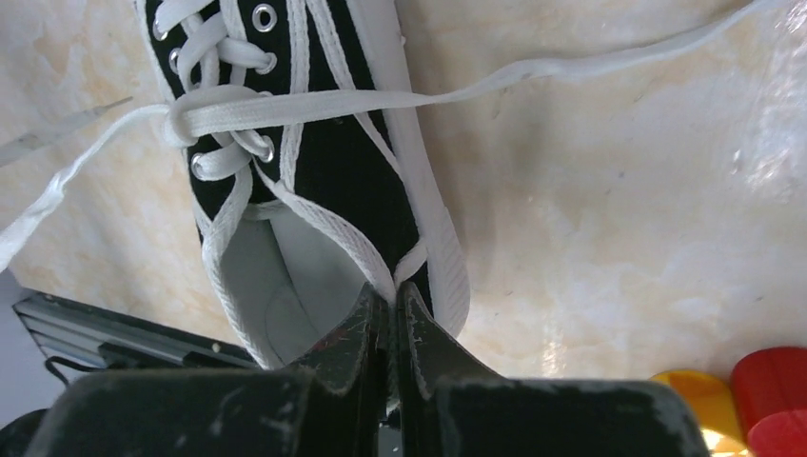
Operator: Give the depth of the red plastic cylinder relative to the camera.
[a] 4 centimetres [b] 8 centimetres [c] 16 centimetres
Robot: [c] 16 centimetres
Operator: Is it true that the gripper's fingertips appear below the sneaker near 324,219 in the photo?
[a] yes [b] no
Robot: [a] yes
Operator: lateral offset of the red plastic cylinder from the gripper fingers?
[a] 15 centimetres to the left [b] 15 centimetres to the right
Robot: [b] 15 centimetres to the right
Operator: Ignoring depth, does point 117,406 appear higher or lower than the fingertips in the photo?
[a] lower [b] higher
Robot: [a] lower
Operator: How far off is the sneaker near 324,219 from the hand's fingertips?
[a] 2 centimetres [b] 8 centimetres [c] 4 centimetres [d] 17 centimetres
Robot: [c] 4 centimetres
